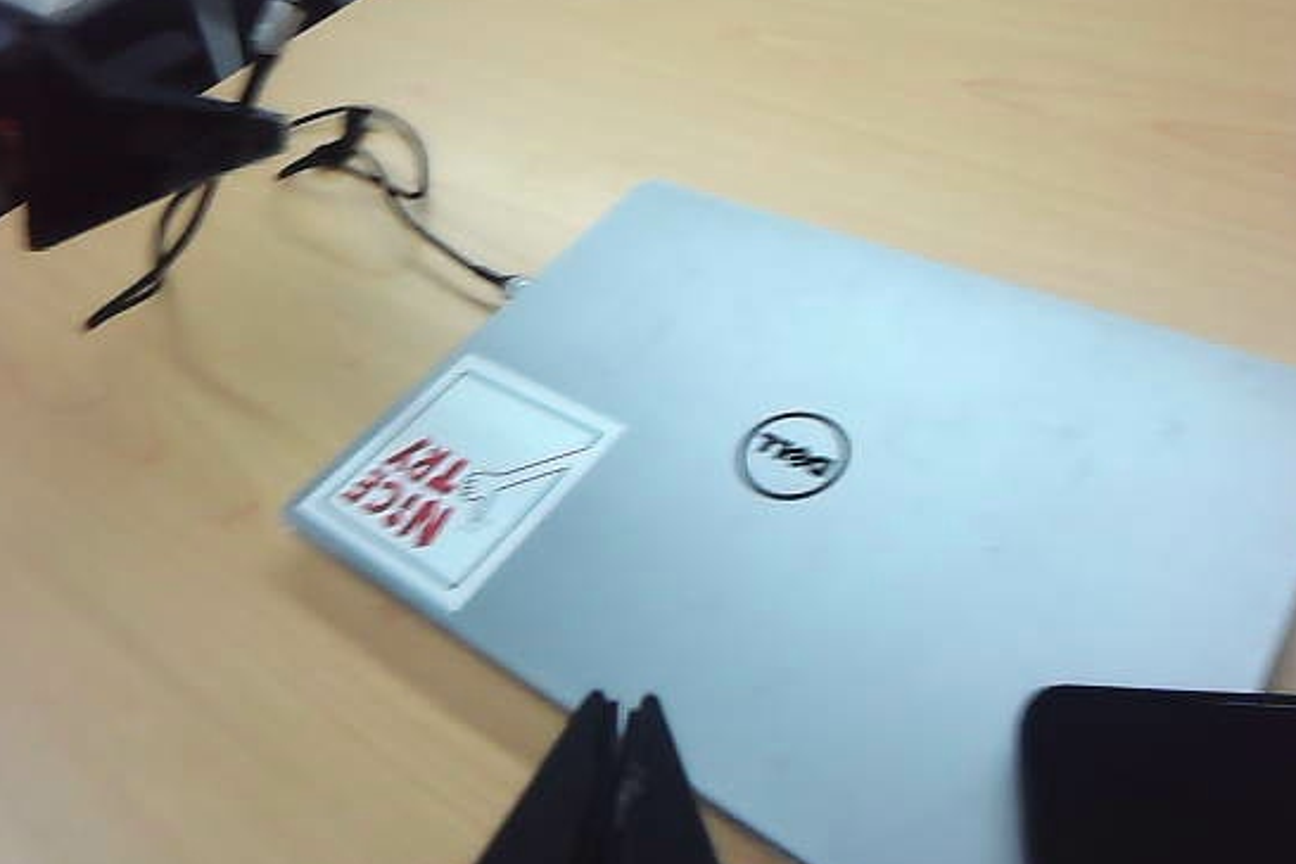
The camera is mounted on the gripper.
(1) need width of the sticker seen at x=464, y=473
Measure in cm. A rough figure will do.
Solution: around 9 centimetres
